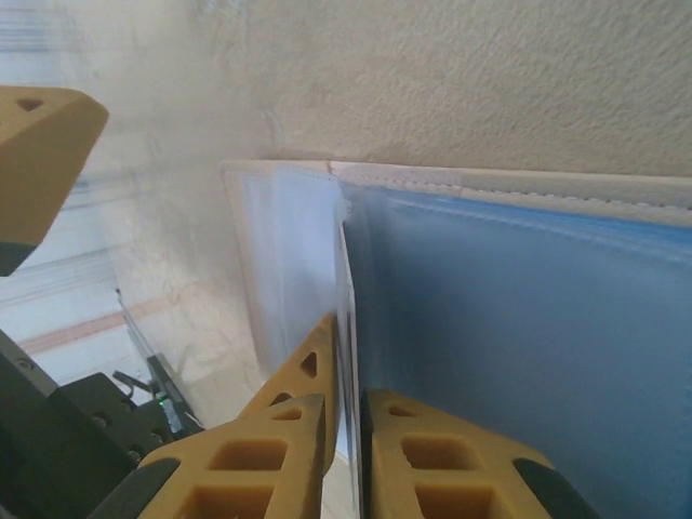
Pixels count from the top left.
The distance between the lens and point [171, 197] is 0.251 metres.
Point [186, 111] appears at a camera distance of 0.189 metres.
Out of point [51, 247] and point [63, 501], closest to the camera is point [63, 501].
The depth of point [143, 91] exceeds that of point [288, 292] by 0.081 metres.
